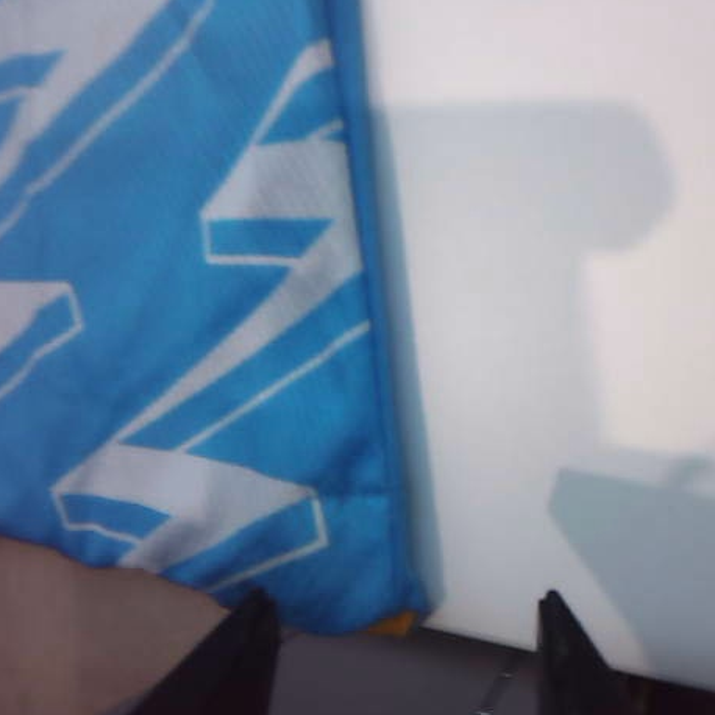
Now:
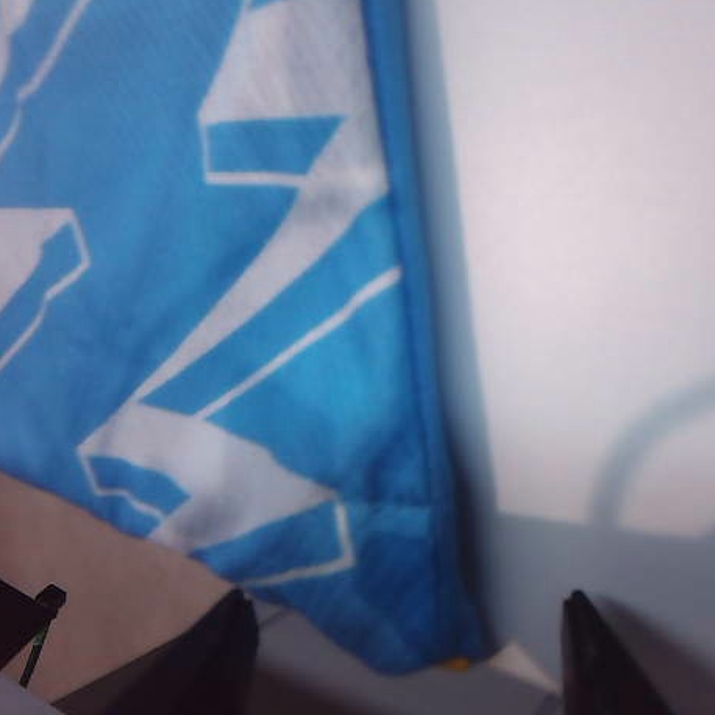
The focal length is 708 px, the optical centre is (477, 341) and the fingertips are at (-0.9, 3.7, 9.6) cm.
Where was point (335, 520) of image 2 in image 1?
[312, 511]
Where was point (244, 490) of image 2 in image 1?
[223, 504]
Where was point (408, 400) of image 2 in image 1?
[373, 415]
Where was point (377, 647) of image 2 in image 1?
[342, 612]
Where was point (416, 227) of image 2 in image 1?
[381, 295]
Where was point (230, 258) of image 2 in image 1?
[222, 319]
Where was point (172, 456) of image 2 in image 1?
[150, 486]
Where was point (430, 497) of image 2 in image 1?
[388, 486]
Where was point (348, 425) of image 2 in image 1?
[326, 436]
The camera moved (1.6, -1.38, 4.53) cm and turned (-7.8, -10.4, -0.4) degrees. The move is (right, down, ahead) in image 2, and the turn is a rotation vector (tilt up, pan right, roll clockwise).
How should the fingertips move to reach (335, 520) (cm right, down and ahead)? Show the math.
In image 1: (312, 511)
Lens distortion: small
Without the rotation = (312, 511) rotated by (7.8, 10.4, 0.4) degrees = (445, 408)
Shift in y = 408 - 520 = -112 px
Pixels from centre = 408 - 341 = 67 px
Depth = (focal length * move down - pixels from centre * move ahead) / shift = (708 * (-1.38) - 67 * 4.53) / (-112) = (-977.04 - 303.51) / (-112) = -1280.55 / (-112) = 11.4 cm
Right of the camera = (x - centre x) * depth / focal length = (335 - 477) * 11.4 / 708 = -2.3 cm
Down from the camera = (y - centre y) * depth / focal length = (520 - 341) * 11.4 / 708 = 2.9 cm
Offset = (right, down, depth) - fingertips = (-2.3, 2.9, 11.4) - (-0.9, 3.7, 9.6) = (-1.4, -0.8, 1.8) cm
Between the fingers? no
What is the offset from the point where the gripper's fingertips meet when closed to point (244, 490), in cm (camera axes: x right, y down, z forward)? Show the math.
In image 1: (223, 504)
Lens distortion: small
Without the rotation = (223, 504) rotated by (7.8, 10.4, 0.4) degrees = (364, 398)
Shift in x = 364 - 244 = 120 px
Pixels from centre = 364 - 477 = -113 px
Depth = (focal length * move right - pixels from centre * move ahead) / shift = (708 * 1.6 - (-113) * 4.53) / 120 = (1132.8 - (-511.89)) / 120 = 1644.69 / 120 = 13.7 cm
Right of the camera = (x - centre x) * depth / focal length = (244 - 477) * 13.7 / 708 = -4.5 cm
Down from the camera = (y - centre y) * depth / focal length = (490 - 341) * 13.7 / 708 = 2.9 cm
Offset = (right, down, depth) - fingertips = (-4.5, 2.9, 13.7) - (-0.9, 3.7, 9.6) = (-3.6, -0.8, 4.1) cm
Between the fingers? no
